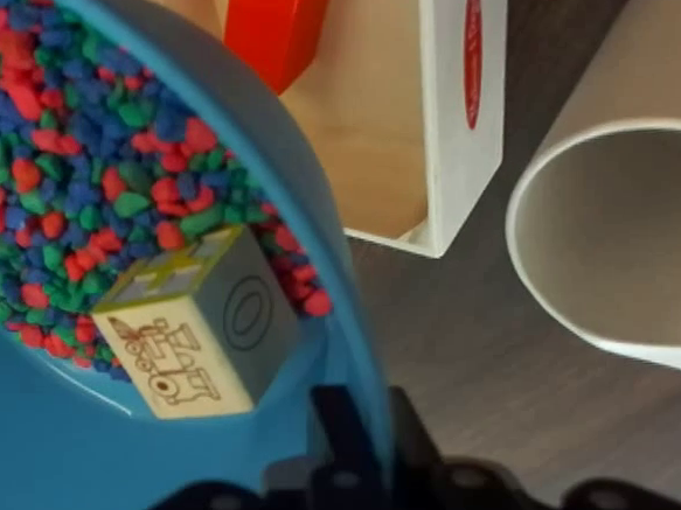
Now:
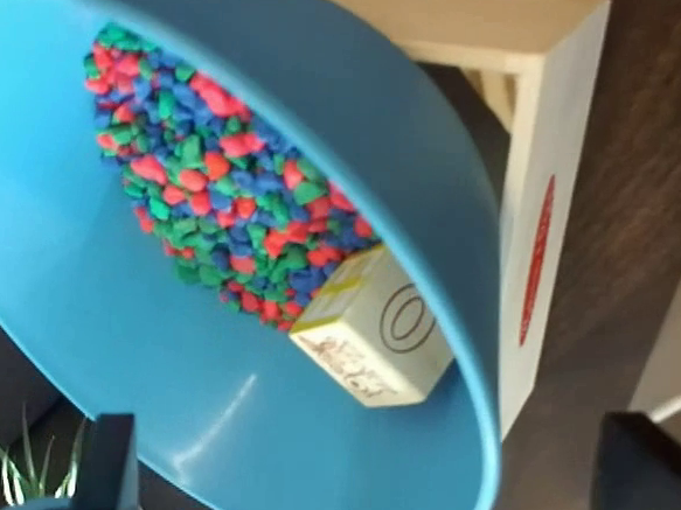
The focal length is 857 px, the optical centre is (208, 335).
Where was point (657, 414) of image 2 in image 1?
[530, 173]
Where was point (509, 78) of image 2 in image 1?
out of view
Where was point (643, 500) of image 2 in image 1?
on the gripper
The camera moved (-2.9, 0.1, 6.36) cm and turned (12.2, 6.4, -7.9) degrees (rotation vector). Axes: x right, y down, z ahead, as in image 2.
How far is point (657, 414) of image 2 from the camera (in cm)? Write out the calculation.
In image 1: (530, 173)
Lens distortion: small
With the camera's turn undone = (530, 173) rotated by (-12.2, -6.4, 7.9) degrees = (427, 396)
Disparity in x = 427 - 657 = -230 px
Pixels from centre = 427 - 208 = 219 px
Depth = (focal length * move right - pixels from centre * move ahead) / disparity = (857 * (-2.9) - 219 * 6.36) / (-230) = (-2485.3 - 1392.84) / (-230) = -3878.14 / (-230) = 16.9 cm
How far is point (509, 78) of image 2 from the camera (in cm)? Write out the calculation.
In image 1: out of view, so can't triangulate
Depth by eye ~ 19.1 cm
